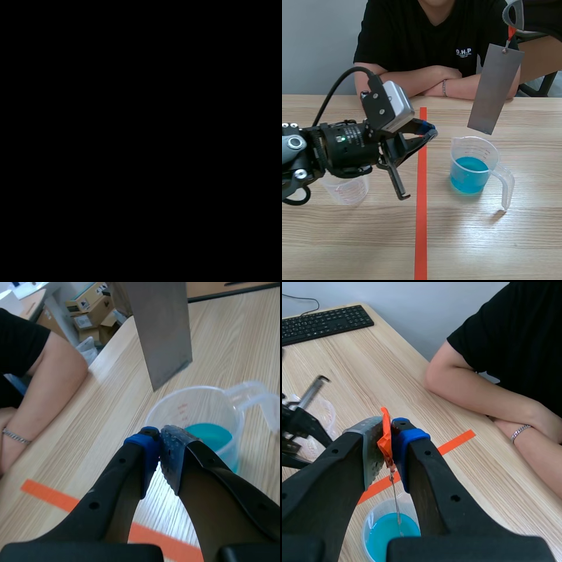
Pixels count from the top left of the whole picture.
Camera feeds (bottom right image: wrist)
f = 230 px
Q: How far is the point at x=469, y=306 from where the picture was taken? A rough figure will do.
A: 79 centimeters
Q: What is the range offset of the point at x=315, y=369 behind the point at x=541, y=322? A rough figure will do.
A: 13 centimeters
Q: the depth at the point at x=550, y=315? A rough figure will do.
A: 44 centimeters
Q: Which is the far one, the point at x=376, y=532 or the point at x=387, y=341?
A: the point at x=387, y=341
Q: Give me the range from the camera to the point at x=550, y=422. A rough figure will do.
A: 51 centimeters
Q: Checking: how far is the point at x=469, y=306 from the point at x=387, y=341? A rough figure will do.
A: 33 centimeters
